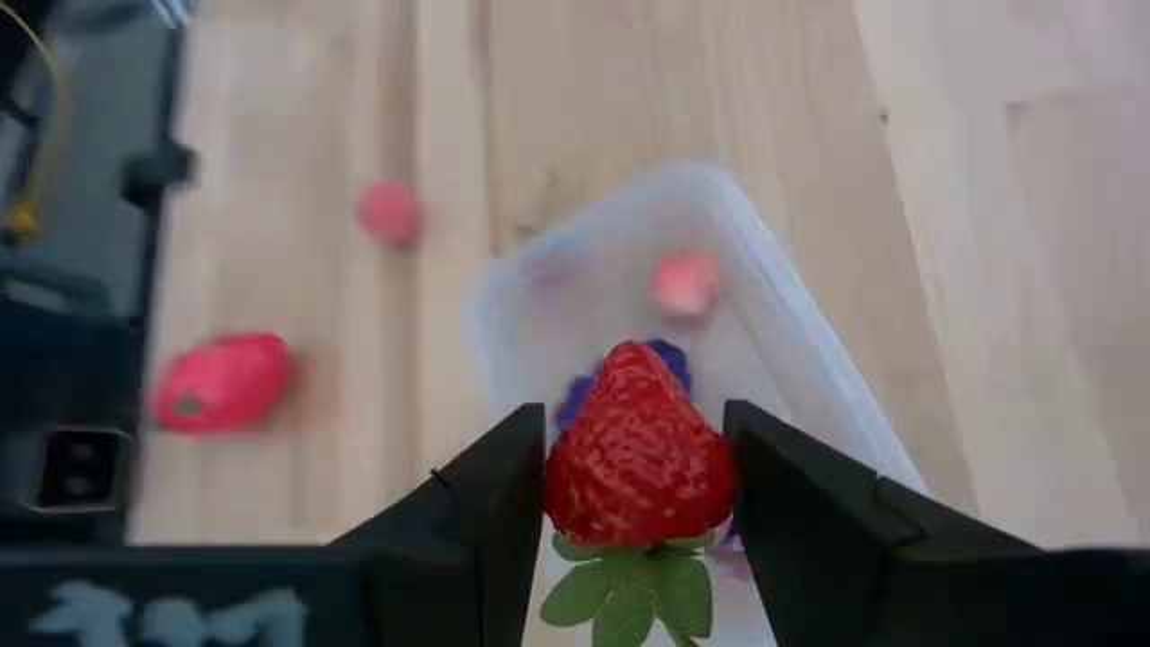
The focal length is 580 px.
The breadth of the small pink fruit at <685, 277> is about 0.03 meters.
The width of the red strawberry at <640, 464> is 0.03 meters.
